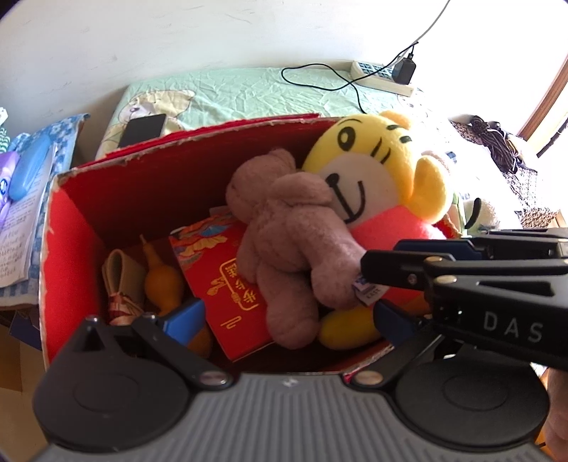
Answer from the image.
**Question:** Which object, the point at (121, 133) or the point at (386, 236), has more distance to the camera? Return JSON.
**Answer:** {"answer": "point at (121, 133)"}

**Question:** Does the yellow tiger seen at (376, 177) lie beyond 25 cm of the camera? Return JSON.
**Answer:** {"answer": false}

**Question:** Let me know the depth of the point at (423, 341). Use cm. Round it. Return JSON.
**Answer:** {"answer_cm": 7}

**Question:** Guess how far the point at (357, 235) is from the lens. Use cm. Round it. Return JSON.
**Answer:** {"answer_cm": 18}

**Question:** Need depth of the point at (100, 264) from the camera. Use cm. Round it. Return JSON.
**Answer:** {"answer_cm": 21}

**Question:** What's the camera's distance to the point at (132, 315)? Use cm. Round it. Return JSON.
**Answer:** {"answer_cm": 18}

**Question:** Depth of the point at (254, 237) from the viewer? Use cm. Round it. Return JSON.
**Answer:** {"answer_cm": 20}

